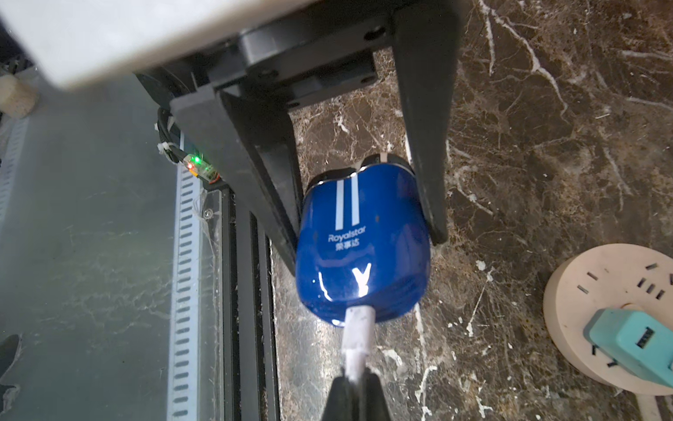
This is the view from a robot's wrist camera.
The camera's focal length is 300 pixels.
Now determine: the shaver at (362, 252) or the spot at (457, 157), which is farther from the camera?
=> the spot at (457, 157)
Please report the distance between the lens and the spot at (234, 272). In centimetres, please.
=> about 35.6 cm
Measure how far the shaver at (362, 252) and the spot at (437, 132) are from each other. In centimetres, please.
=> about 4.7 cm
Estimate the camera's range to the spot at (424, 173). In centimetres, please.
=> about 10.6 cm
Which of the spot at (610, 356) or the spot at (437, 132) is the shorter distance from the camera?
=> the spot at (437, 132)
